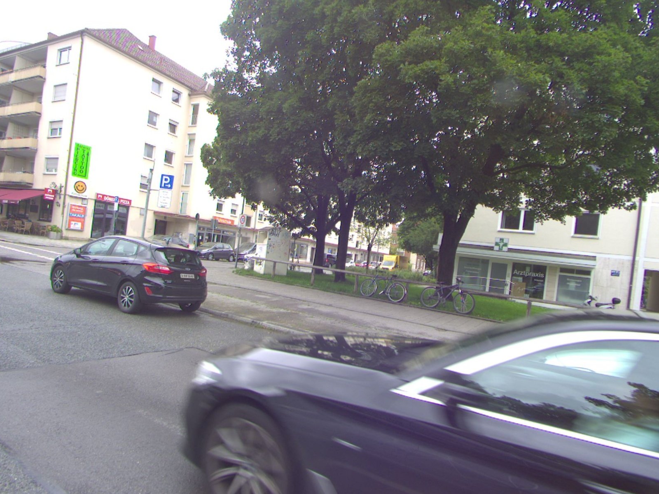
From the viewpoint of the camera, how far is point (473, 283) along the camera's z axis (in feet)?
88.1

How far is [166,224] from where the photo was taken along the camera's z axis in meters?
38.8

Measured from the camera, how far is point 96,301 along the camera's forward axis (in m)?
8.69

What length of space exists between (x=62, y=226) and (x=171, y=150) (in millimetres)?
11547

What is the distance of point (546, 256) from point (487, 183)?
49.0ft

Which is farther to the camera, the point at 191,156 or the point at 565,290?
the point at 191,156

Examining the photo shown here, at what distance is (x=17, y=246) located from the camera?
20595 millimetres

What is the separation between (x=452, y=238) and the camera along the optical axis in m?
14.7

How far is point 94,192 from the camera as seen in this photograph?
31.6 metres

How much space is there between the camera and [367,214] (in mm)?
27092

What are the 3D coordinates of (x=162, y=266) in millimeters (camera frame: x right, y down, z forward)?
(-3236, 356, 7845)

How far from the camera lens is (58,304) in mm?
7751

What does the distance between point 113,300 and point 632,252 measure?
25834 mm

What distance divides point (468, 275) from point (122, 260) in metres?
23.3

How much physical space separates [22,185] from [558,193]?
124 feet

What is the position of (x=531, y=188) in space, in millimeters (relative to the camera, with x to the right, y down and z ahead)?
(9413, -2614, 19099)

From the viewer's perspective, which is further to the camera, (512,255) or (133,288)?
(512,255)

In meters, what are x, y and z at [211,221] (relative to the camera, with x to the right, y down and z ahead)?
(-11.60, -2.38, 40.02)

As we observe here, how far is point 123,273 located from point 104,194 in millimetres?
28322

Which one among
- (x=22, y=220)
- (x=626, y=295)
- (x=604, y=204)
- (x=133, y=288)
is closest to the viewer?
(x=133, y=288)

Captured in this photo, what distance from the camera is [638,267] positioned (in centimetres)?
2266

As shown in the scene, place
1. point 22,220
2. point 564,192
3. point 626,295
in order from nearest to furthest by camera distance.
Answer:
point 564,192 → point 626,295 → point 22,220
